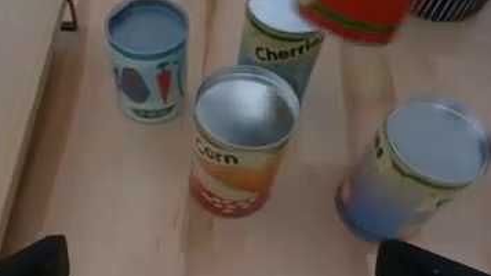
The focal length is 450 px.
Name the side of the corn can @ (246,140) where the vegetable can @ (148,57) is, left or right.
left
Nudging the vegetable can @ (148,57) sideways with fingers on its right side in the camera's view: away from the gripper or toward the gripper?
away from the gripper
